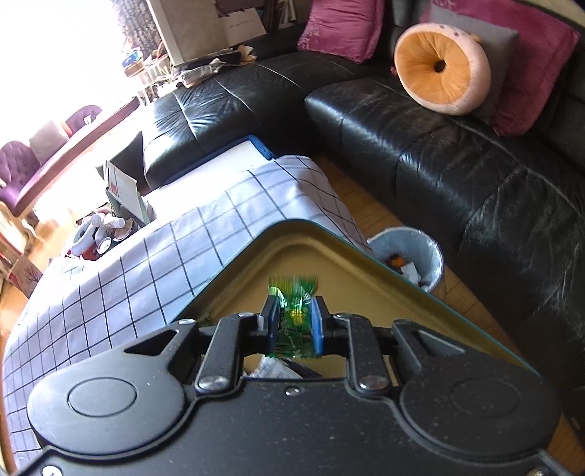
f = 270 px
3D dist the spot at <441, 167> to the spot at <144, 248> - 664 mm
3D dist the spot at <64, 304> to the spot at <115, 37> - 2385 mm
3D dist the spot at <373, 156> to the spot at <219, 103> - 742 mm
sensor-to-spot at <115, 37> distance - 1410 mm
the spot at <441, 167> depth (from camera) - 608 mm
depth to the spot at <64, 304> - 267 mm
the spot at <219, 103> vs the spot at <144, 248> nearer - The spot at <144, 248>
